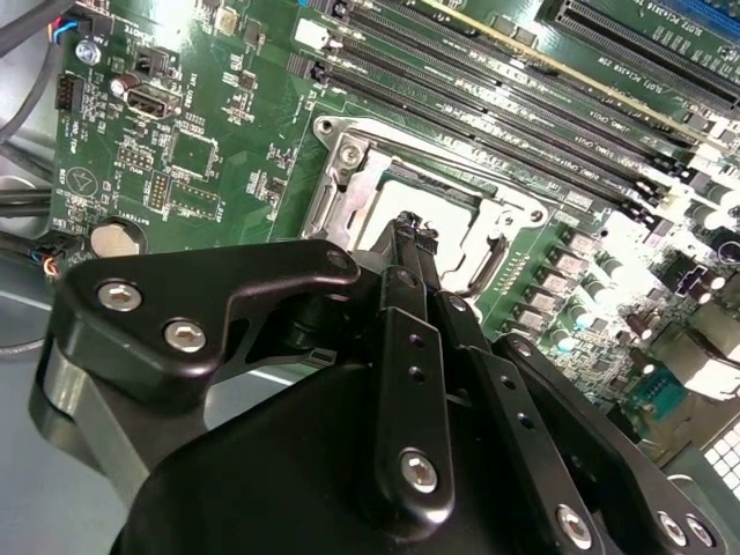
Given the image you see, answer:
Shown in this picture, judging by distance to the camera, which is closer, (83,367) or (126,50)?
(83,367)

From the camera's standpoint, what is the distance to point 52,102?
0.602 feet

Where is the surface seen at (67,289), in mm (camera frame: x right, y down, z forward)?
(-46, 2, 69)

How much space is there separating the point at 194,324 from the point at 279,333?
3.3 cm

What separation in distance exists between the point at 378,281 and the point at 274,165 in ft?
0.284

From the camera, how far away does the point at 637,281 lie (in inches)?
8.20

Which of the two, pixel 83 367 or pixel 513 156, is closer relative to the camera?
pixel 83 367

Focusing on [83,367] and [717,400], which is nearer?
[83,367]

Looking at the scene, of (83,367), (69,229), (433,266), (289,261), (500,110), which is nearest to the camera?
(83,367)

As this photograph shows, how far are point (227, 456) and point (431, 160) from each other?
14.4 cm

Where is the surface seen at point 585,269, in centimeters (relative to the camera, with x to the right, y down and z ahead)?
(9.8, -0.2, 20.6)

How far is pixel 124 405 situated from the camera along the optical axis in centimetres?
6.7

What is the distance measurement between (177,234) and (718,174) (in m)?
0.226

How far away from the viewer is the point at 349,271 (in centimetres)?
11.0

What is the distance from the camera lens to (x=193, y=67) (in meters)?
0.165

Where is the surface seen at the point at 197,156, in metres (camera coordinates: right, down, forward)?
(-0.068, -0.047, 0.181)

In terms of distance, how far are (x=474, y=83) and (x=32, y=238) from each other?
0.212m

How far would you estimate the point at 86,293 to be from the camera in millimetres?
69

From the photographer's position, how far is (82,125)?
0.175 meters

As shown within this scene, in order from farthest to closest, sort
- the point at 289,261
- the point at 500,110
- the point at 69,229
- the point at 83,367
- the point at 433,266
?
the point at 69,229 > the point at 500,110 > the point at 433,266 > the point at 289,261 > the point at 83,367

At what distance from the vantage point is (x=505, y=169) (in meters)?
0.182

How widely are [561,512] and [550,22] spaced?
0.155 m

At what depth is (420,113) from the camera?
17.1 centimetres
